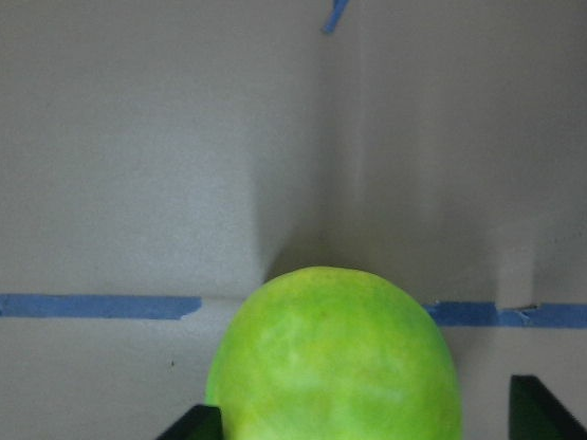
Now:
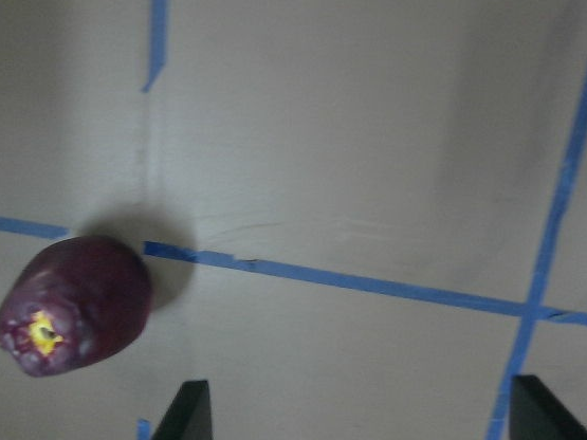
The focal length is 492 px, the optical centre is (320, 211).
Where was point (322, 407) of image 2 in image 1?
out of view
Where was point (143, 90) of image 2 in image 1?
[327, 30]
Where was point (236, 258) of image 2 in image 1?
[501, 306]
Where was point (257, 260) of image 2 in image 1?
[540, 304]
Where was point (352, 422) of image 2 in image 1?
out of view
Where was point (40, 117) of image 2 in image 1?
[141, 112]
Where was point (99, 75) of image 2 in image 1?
[242, 17]
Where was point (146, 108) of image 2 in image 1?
[329, 62]
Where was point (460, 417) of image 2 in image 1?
out of view
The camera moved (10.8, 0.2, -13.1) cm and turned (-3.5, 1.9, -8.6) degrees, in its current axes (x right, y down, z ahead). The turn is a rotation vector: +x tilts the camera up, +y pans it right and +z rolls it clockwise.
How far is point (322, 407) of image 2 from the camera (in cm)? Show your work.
Match in image 1: out of view, so can't triangulate
Estimated depth ≈ 34.1 cm
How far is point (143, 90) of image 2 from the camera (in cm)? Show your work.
Match in image 1: (327, 30)
Lens distortion: small
With the camera's turn undone = (327, 30) rotated by (3.5, -1.9, 8.6) degrees = (341, -3)
Shift in x = 341 − 143 = 198 px
Pixels from centre = 341 − 320 = 21 px
Depth = (focal length × move right − pixels from centre × move ahead) / shift = (492 × 10.8 − 21 × (-13.1)) / 198 = (5313.6 − (-275.1)) / 198 = 5588.7 / 198 = 28.2 cm
